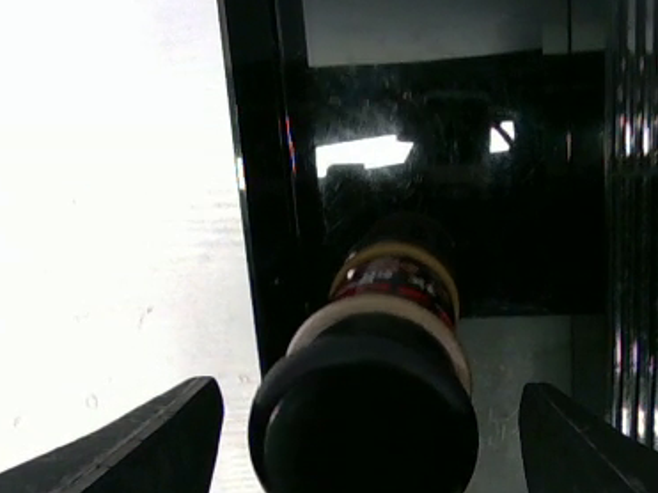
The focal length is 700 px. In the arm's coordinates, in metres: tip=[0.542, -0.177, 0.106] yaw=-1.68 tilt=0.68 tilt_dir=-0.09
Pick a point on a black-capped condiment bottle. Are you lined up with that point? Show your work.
Black-capped condiment bottle: pixel (368, 433)
Where the gripper would land, going straight down: (370, 395)
Error right in the picture ≈ 0.002 m
Error up in the picture ≈ 0.004 m
Picture right, in the arm's axes = (cos(yaw), sin(yaw)) = (cos(-1.68), sin(-1.68)) = (-0.109, -0.994)
Picture up, in the arm's axes = (-sin(yaw), cos(yaw)) = (0.994, -0.109)
Move = error right * picture right + error up * picture up = 0.002 * (-0.109, -0.994) + 0.004 * (0.994, -0.109) = (0.004, -0.002) m
Goal = tip + move = (0.542, -0.177) + (0.004, -0.002) = (0.546, -0.179) m
Length of the move = sqrt(0.004^2 + (-0.002)^2) = 0.004 m
Lined up (within 0.02 m)? 0.004 < 0.02, so yes
